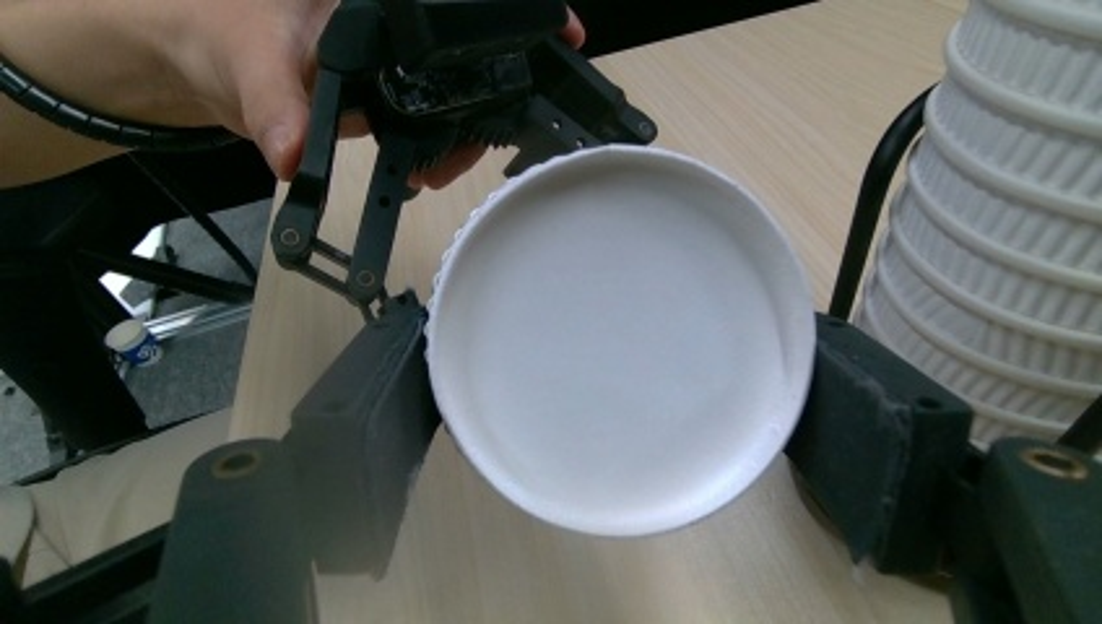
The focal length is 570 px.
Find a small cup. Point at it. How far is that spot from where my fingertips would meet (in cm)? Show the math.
Where the fingertips would meet: at (594, 344), depth: about 11.2 cm
Small cup: at (128, 339), depth: about 125.7 cm
Ahead = object depth - fingertip depth = 125.7 - 11.2 = 114.5 cm
Right of the fingertips: about -95.4 cm
Down from the fingertips: about 5.7 cm
Distance = sqrt(ahead^2 + right^2 + down^2) = sqrt(114.5^2 + (-95.4)^2 + 5.7^2) = 149.1 cm
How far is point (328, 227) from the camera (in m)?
0.387
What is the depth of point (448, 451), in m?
0.244
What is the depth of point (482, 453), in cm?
8.1
